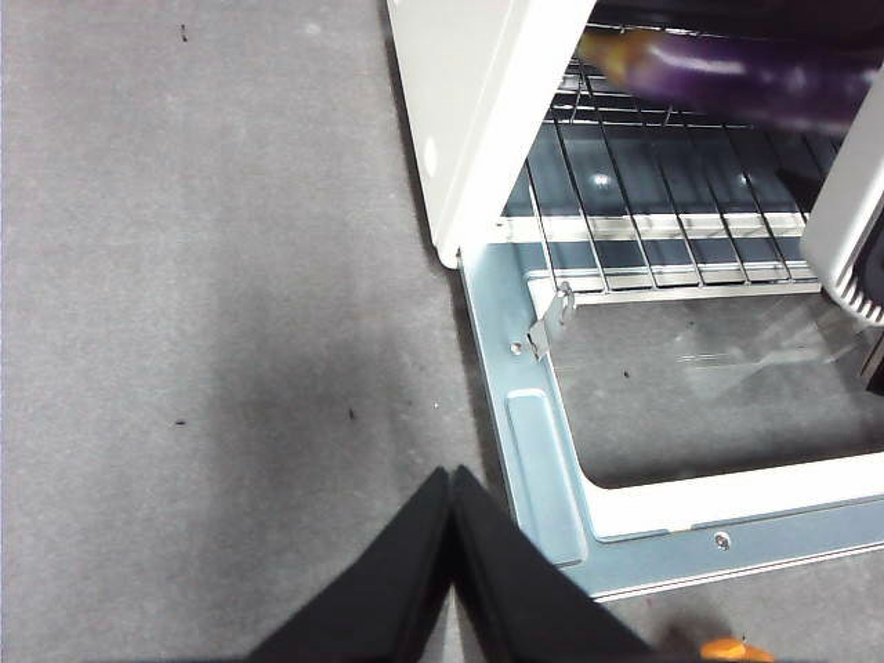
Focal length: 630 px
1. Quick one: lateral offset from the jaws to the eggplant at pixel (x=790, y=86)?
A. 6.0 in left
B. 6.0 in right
B
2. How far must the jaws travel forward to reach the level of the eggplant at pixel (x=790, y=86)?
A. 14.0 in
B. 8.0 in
B
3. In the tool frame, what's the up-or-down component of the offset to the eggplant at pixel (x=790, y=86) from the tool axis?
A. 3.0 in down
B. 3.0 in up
B
